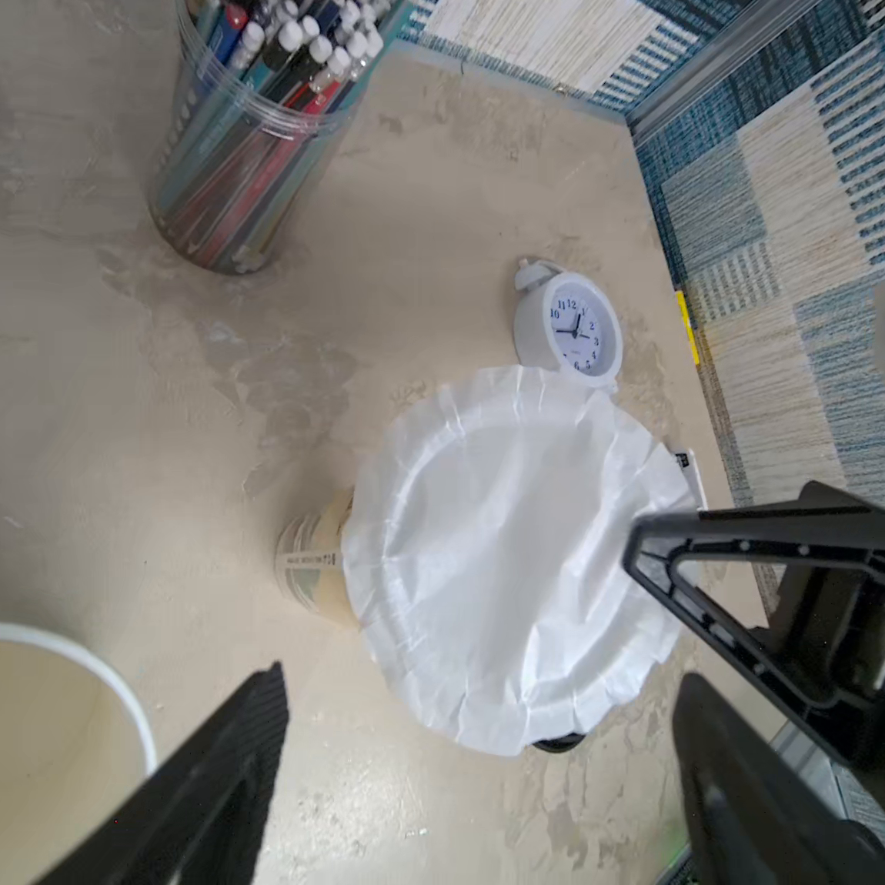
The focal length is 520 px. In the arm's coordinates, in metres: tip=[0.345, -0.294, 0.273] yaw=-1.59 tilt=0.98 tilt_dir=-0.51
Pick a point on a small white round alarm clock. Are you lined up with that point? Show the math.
Small white round alarm clock: at (574, 329)
Spot straight below the gripper: (220, 643)
Gap right in the image ≈ 0.261 m
Gap up in the image ≈ 0.252 m
Image right, in the arm's axes = (cos(yaw), sin(yaw)) = (cos(-1.59), sin(-1.59)) = (-0.019, -1.000)
Image up, in the arm's axes = (-sin(yaw), cos(yaw)) = (1.000, -0.019)
Move = gap right × image right + gap up × image up = 0.261 × (-0.019, -1.000) + 0.252 × (1.000, -0.019) = (0.247, -0.266) m
New position = tip + move = (0.345, -0.294) + (0.247, -0.266) = (0.592, -0.560) m
Length of the move = √(0.247² + (-0.266)²) = 0.363 m
Lined up (within 0.02 m)? 0.363 ≥ 0.02, so no
